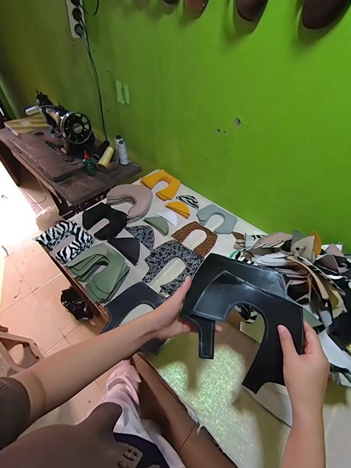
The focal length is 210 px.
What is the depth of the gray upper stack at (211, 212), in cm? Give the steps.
Endpoints: (198, 210), (233, 229)
Actual size: about 16.0 cm
Size in pixels = sqrt((233 - 198)^2 + (229 - 210)^2) = 40 px
Depth = focal length * actual size / size in pixels = 210 * 16.0 / 40 = 84.0 cm
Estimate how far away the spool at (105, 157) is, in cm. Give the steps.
Endpoints: (113, 148), (101, 166)
Actual size: about 10.2 cm
Size in pixels = sqrt((113 - 101)^2 + (166 - 148)^2) = 22 px
Depth = focal length * actual size / size in pixels = 210 * 10.2 / 22 = 97.4 cm
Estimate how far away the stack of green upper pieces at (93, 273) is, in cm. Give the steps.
Endpoints: (81, 253), (114, 295)
Actual size: about 16.8 cm
Size in pixels = sqrt((114 - 81)^2 + (295 - 253)^2) = 53 px
Depth = focal length * actual size / size in pixels = 210 * 16.8 / 53 = 66.6 cm
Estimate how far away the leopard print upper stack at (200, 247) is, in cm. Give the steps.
Endpoints: (176, 230), (209, 252)
Actual size: about 14.9 cm
Size in pixels = sqrt((209 - 176)^2 + (252 - 230)^2) = 40 px
Depth = focal length * actual size / size in pixels = 210 * 14.9 / 40 = 78.2 cm
